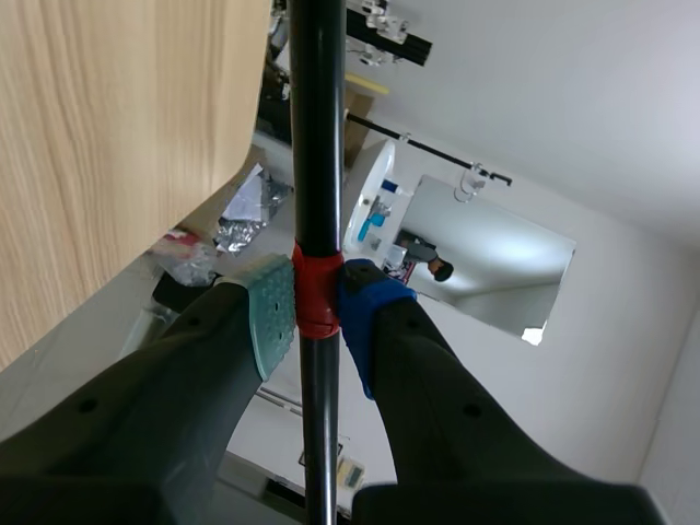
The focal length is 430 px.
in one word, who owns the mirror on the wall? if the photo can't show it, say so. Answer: unknown
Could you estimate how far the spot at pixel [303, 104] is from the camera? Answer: 0.3 feet
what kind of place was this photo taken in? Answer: it's an indoor room with white walls, a mirror and a wooden surface.
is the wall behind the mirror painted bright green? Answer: no, it's white
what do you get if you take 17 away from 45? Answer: it's 28
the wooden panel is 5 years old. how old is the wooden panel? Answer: 5 years old
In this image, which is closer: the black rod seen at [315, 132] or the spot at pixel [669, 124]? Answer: The black rod seen at [315, 132]
